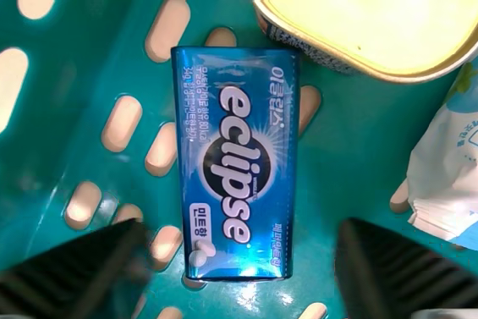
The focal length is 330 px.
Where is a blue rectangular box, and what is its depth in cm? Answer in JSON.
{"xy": [235, 93], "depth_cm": 10.1}
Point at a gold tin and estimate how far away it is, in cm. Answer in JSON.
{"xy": [403, 41], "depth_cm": 7.0}
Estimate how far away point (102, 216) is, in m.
0.14
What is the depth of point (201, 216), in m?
0.11
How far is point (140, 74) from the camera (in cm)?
11.9
